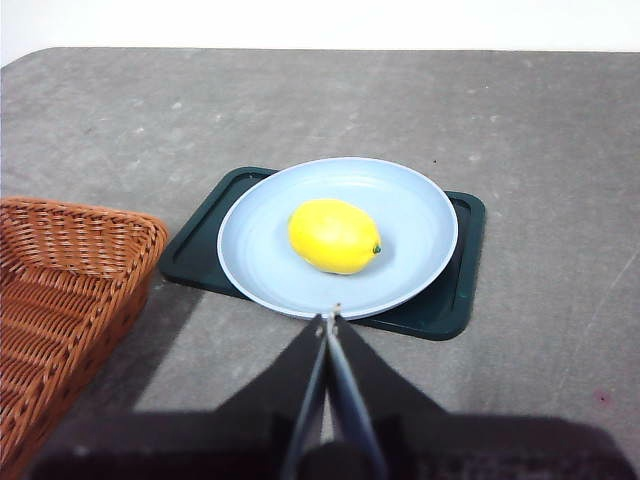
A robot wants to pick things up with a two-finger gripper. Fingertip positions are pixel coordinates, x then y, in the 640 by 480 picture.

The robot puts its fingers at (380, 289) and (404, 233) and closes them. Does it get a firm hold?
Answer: No

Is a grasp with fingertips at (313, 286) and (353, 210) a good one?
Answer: Yes

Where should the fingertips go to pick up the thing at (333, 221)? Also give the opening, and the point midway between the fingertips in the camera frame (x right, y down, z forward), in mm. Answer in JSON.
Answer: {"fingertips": [[283, 237], [391, 250]], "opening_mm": 89, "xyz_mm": [6, 4, 357]}

